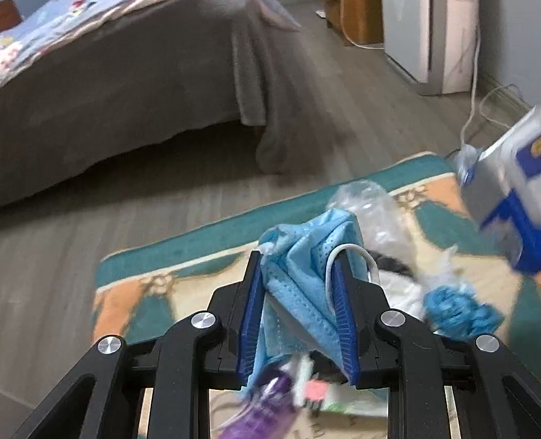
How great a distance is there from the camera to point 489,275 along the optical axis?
0.895 feet

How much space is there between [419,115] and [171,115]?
754 mm

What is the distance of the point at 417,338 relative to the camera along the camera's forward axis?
0.067 meters

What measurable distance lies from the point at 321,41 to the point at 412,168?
1485 mm

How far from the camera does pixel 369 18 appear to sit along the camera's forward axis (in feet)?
4.293

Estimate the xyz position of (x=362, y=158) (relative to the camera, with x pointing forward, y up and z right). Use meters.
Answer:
(0.806, 0.161, 0.246)

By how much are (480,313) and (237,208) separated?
62.1 cm

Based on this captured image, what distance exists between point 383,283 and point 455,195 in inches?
7.64

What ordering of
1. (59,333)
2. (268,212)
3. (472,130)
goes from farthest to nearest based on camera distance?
1. (472,130)
2. (59,333)
3. (268,212)

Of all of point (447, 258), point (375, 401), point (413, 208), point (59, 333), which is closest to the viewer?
point (375, 401)

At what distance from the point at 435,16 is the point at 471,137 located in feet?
1.368

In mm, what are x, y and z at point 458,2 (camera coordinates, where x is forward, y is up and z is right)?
(704, 691, 601)

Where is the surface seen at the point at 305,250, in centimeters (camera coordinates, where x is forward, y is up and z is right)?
(12.3, -1.2, 1.4)

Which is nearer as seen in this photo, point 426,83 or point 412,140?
point 412,140

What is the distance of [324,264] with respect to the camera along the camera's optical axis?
119 millimetres

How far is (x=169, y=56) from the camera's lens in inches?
25.59

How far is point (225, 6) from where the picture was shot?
0.580 metres

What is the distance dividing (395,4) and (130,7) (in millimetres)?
929

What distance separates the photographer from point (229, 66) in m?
0.659

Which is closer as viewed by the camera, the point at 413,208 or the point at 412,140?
the point at 413,208

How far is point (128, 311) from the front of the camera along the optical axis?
34.0cm

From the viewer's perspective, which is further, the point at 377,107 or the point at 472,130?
the point at 377,107

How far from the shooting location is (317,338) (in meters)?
0.114
